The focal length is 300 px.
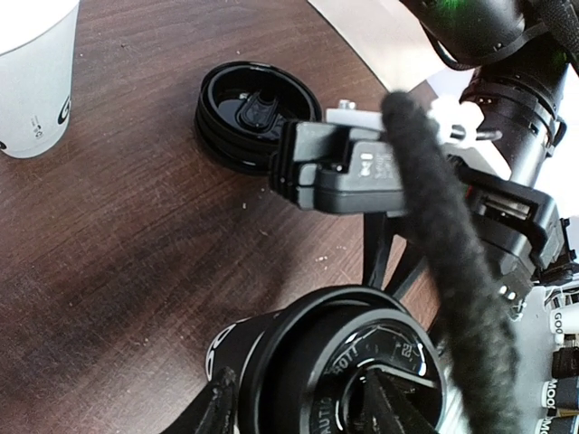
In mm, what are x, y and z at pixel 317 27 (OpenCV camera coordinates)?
(26, -266, 349)

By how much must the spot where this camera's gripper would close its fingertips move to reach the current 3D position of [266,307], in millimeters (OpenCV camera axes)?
(-23, 5, 118)

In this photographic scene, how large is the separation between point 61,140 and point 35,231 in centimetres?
6.6

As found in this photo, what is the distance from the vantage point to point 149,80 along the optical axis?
0.209 m

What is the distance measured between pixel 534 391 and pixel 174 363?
66.5 cm

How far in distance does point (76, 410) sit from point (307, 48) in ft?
1.327

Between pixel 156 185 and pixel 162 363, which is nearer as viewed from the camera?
pixel 162 363

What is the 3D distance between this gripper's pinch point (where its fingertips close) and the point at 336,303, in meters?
0.031

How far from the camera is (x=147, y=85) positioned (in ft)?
0.679

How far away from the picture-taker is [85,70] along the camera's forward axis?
0.180m

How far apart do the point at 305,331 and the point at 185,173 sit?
0.157 m

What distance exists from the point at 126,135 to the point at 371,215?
0.577ft

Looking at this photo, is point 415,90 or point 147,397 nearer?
point 147,397

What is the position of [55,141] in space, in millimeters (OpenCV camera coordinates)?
(-165, -58, 157)

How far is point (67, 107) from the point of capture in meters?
0.148

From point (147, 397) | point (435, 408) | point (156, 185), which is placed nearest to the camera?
point (435, 408)

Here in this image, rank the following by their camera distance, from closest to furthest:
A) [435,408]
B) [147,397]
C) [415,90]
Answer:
1. [435,408]
2. [147,397]
3. [415,90]

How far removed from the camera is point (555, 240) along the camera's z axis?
0.103 meters

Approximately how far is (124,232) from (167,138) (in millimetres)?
78

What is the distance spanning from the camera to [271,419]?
78mm

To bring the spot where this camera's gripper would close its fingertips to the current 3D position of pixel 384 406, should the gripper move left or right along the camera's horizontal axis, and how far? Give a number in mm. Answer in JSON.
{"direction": "right", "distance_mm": 21}

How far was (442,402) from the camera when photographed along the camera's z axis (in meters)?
0.098

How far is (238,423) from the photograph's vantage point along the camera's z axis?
75mm

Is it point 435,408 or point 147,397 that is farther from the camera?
point 147,397

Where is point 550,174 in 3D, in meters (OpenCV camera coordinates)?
(0.491, -0.099, 0.445)

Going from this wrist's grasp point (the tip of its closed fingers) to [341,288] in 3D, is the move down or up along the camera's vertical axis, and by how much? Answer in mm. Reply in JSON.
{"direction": "up", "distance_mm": 30}

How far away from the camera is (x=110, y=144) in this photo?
0.596 feet
